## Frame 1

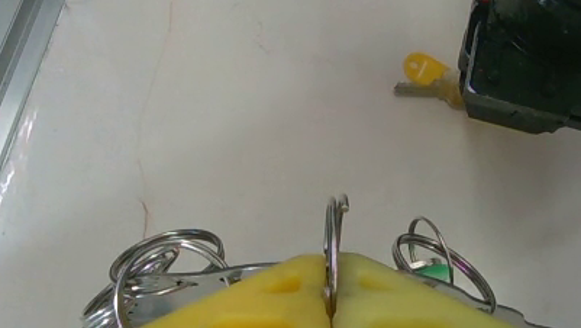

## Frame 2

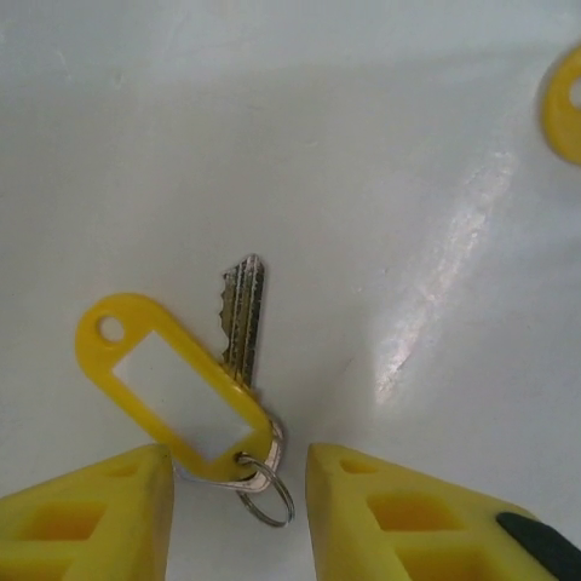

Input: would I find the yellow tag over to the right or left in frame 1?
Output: Right.
